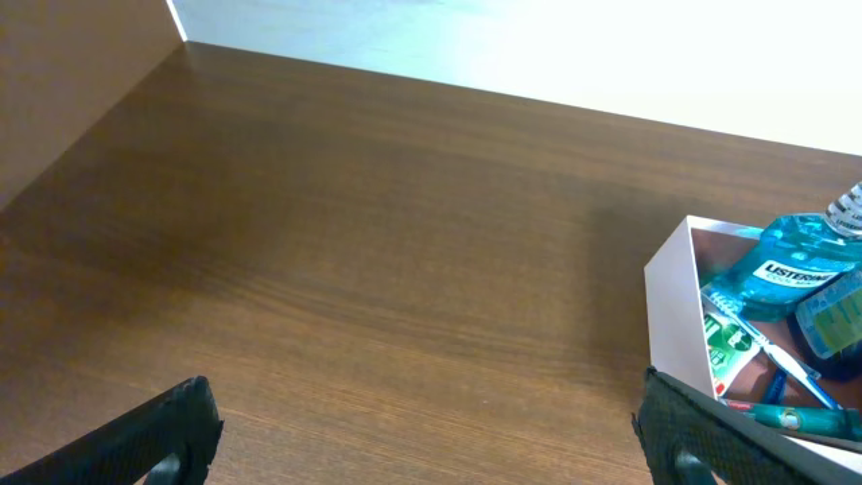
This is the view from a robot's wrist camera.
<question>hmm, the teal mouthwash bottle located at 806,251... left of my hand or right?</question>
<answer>Right.</answer>
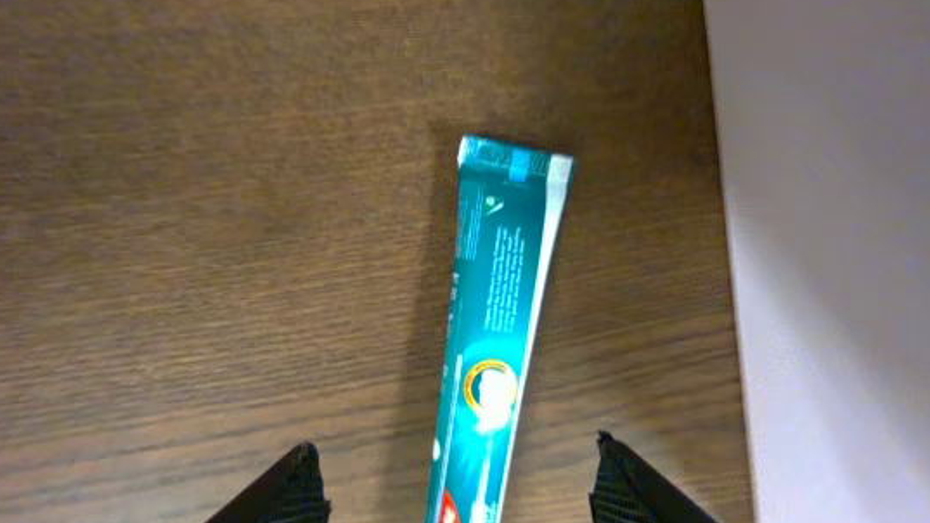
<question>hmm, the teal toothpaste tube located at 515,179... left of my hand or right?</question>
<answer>Right.</answer>
